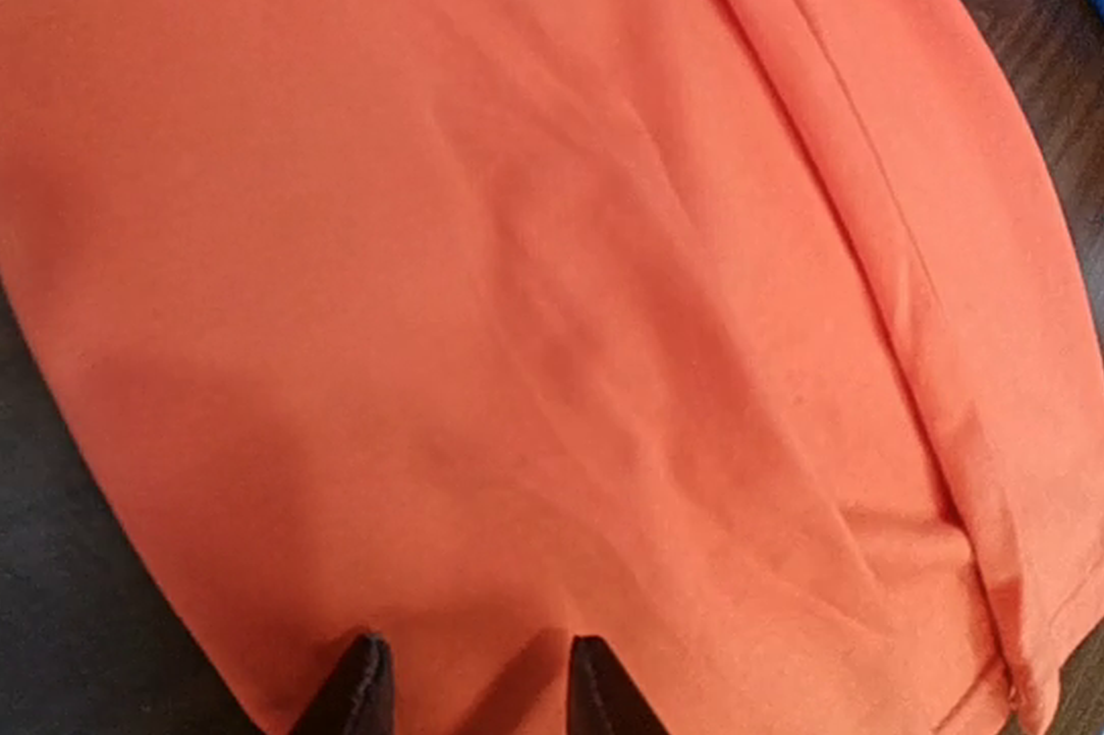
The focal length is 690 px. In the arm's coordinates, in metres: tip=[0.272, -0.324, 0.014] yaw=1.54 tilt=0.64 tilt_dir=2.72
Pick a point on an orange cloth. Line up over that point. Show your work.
Orange cloth: at (522, 220)
Spot straight below the gripper: (471, 655)
Gap right in the image ≈ 0.008 m
Gap up in the image ≈ 0.069 m
Image right, in the arm's axes = (cos(yaw), sin(yaw)) = (cos(1.54), sin(1.54)) = (0.031, 1.000)
Image up, in the arm's axes = (-sin(yaw), cos(yaw)) = (-1.000, 0.031)
Move = gap right * image right + gap up * image up = 0.008 * (0.031, 1.000) + 0.069 * (-1.000, 0.031) = (-0.069, 0.010) m
Target = tip + move = (0.272, -0.324) + (-0.069, 0.010) = (0.203, -0.314) m
Distance to move = sqrt((-0.069)^2 + 0.010^2) = 0.070 m
Lined up before the move (within 0.02 m)? 0.070 >= 0.02, so no
